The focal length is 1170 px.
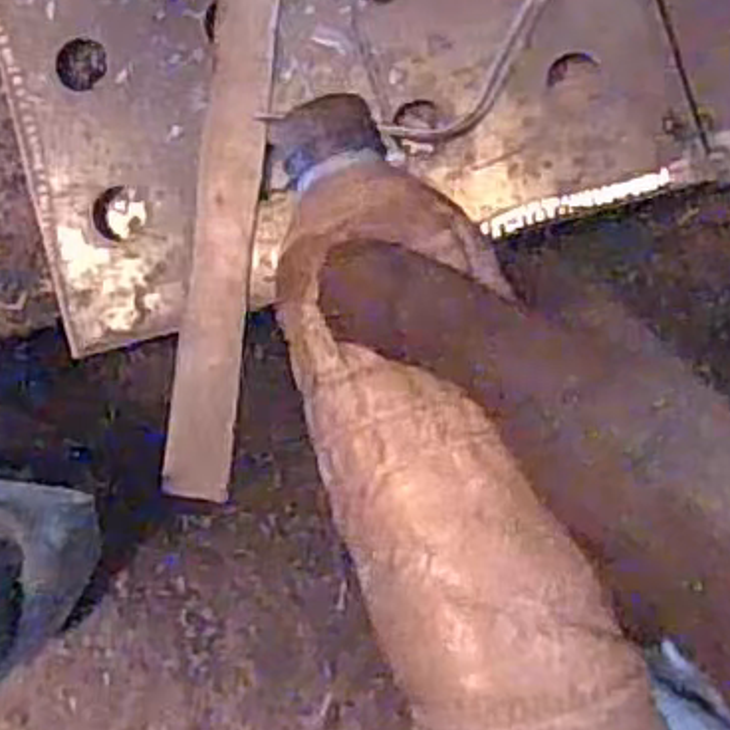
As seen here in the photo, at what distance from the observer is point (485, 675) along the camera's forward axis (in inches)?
12.26

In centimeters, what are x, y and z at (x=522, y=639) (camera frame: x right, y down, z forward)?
(3.9, 6.7, 31.0)

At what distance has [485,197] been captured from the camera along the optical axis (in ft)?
1.74

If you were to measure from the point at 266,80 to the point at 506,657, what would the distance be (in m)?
0.32

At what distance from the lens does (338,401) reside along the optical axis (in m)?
0.33

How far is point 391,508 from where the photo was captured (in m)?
0.32

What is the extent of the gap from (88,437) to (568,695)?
0.33 metres

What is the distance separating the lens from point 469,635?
312 millimetres

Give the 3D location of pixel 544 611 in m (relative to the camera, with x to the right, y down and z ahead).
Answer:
(0.046, 0.062, 0.314)

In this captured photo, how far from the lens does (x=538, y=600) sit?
0.31 m

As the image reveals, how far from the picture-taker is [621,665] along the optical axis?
1.048 ft

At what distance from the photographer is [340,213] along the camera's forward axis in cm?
33.3

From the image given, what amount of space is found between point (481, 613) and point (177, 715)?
409 mm

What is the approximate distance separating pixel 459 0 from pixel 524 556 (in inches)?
11.94

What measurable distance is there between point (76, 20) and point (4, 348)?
0.17m

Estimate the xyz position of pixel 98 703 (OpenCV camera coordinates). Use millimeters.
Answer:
(-149, 185, 681)

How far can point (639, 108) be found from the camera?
20.58 inches

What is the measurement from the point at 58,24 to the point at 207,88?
0.08m
